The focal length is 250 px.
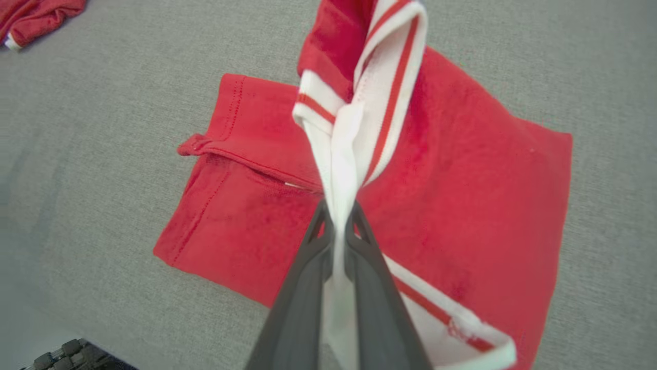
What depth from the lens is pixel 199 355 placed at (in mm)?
178

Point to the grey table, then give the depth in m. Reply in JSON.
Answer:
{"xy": [102, 128], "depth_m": 0.216}

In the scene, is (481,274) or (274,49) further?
(274,49)

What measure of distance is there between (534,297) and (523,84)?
0.164 meters

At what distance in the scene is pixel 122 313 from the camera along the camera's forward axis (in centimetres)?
18.8

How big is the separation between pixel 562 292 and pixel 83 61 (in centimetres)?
45.0

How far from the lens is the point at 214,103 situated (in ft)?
0.692

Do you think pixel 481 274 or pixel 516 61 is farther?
pixel 516 61

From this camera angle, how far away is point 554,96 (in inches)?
7.85

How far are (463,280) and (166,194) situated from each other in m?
0.221

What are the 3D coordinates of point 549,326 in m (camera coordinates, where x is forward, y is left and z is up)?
(0.160, -0.147, -0.094)

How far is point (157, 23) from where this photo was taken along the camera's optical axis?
0.243 m

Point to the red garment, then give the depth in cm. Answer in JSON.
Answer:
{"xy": [461, 180], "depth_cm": 17.0}

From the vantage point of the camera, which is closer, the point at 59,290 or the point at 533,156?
the point at 533,156

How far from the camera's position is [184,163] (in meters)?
0.200

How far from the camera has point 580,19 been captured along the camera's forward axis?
0.226 metres

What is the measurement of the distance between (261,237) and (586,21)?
13.99 inches

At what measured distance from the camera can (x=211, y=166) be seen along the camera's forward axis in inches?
7.23

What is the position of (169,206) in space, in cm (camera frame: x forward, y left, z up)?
(19.5, 12.3, -1.8)
